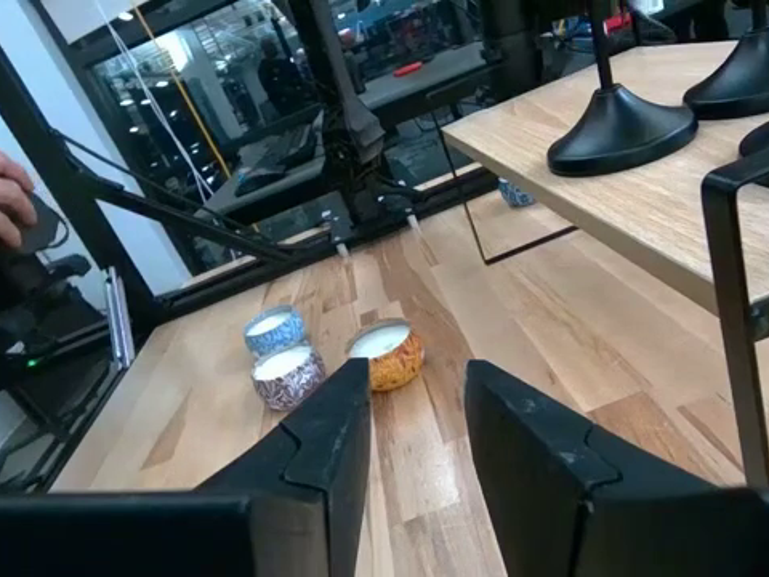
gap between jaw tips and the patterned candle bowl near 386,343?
30.3 centimeters
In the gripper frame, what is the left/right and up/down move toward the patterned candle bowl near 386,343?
left 0.4 centimeters; down 12.8 centimeters
